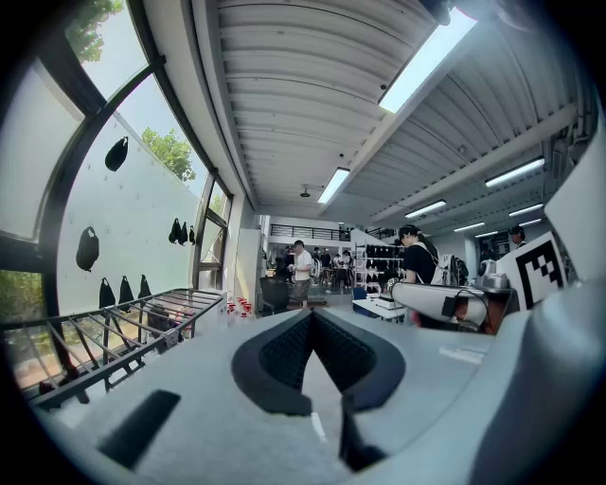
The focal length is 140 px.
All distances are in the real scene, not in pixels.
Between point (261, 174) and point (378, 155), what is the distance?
2.21 m

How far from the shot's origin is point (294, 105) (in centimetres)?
129.0

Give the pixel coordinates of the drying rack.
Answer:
[115, 332]

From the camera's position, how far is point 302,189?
10.887 feet

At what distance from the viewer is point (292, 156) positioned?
2199 mm

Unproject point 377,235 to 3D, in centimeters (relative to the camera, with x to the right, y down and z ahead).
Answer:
(252.6, -14.0, 498.6)

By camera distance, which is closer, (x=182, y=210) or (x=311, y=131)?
(x=182, y=210)

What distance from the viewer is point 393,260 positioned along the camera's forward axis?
4.21 m

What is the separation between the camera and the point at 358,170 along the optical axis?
2.13 metres

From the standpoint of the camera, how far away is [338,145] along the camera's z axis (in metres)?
1.89

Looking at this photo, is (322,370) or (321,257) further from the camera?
(321,257)

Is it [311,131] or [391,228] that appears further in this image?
[391,228]

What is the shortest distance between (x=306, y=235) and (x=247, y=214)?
2052mm

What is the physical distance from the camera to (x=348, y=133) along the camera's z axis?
164.4 centimetres

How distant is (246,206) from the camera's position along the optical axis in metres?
3.27

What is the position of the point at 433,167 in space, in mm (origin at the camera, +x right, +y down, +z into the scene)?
(2276, -1319, 1967)

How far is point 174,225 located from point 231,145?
4.221 feet

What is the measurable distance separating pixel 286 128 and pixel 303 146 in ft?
1.31
